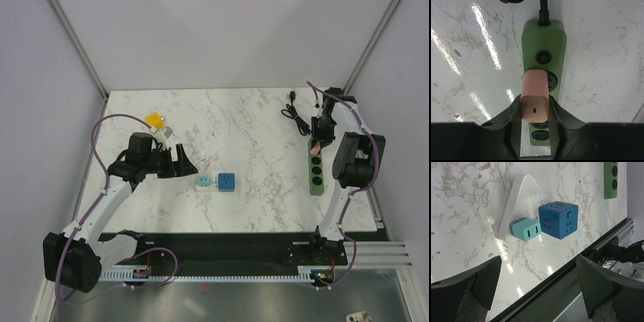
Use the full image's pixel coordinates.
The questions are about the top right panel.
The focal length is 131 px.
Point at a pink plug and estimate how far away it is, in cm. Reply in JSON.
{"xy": [535, 96], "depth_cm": 12.0}
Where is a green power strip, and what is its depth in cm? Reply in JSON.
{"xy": [544, 36], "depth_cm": 12.6}
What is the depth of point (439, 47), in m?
0.16
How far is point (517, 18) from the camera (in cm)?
14.1
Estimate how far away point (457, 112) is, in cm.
25.3
